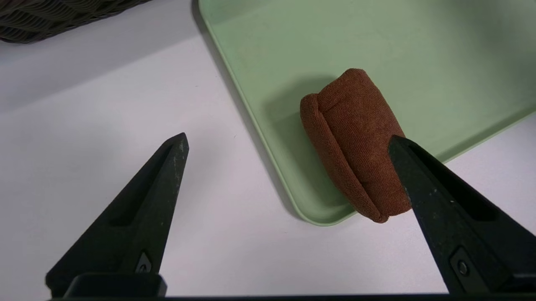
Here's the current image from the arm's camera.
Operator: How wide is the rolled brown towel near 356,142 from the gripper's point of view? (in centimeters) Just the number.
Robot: 7.2
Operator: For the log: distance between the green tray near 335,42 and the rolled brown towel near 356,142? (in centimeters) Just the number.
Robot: 13.0
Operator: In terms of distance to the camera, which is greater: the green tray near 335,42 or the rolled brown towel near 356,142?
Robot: green tray
